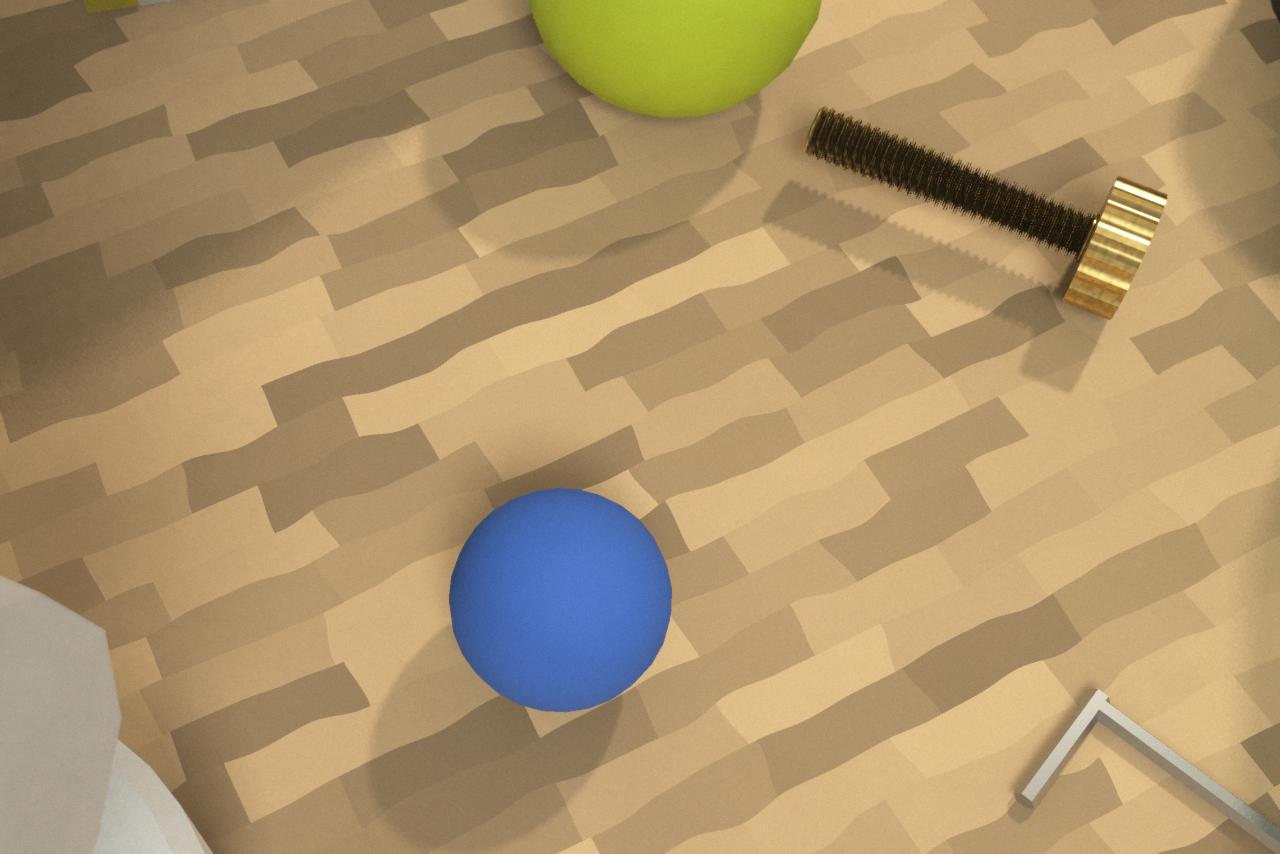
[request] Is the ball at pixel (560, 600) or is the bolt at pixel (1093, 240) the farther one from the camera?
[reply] bolt
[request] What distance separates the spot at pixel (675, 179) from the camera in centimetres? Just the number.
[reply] 35.7
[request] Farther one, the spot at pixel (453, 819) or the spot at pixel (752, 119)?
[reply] spot at pixel (752, 119)
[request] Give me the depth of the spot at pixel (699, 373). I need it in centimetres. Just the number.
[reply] 33.1
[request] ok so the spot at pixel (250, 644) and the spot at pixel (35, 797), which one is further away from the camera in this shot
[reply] spot at pixel (250, 644)
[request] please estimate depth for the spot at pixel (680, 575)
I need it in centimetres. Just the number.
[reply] 30.7
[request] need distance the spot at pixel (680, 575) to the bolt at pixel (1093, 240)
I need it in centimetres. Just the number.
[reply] 11.0
